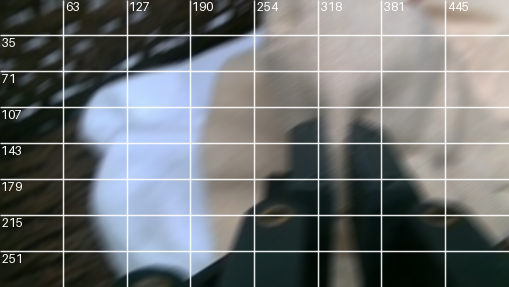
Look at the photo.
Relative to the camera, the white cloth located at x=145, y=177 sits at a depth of 5.7 inches.
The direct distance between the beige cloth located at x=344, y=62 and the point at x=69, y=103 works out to 5.8 inches.
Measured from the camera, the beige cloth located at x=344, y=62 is 4.2 inches away.
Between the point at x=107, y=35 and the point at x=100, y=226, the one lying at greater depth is the point at x=107, y=35.
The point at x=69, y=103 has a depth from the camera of 7.8 inches.
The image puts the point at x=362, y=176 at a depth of 3.2 inches.
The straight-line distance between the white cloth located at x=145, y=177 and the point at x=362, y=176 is 3.5 inches.
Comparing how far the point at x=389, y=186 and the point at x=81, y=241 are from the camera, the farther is the point at x=81, y=241.
